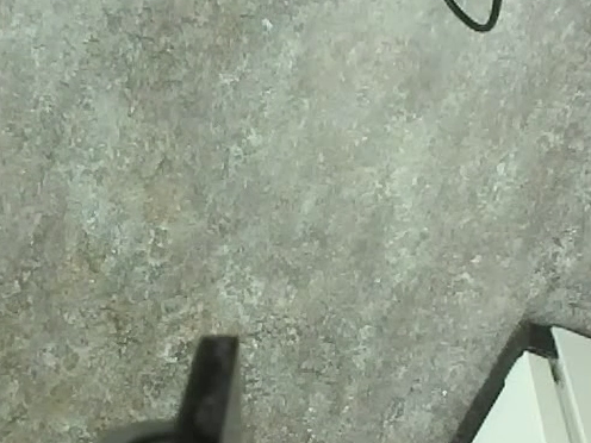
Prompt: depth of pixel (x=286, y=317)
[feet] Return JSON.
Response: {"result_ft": 4.9}

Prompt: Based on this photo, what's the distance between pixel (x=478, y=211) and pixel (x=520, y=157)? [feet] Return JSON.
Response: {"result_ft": 0.3}

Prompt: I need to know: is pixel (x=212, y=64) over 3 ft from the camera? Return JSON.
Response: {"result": true}

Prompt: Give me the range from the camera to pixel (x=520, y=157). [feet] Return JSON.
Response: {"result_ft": 4.3}

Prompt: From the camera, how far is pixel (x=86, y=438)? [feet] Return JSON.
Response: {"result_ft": 5.5}

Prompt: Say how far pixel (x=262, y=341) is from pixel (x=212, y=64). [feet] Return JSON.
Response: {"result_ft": 1.6}

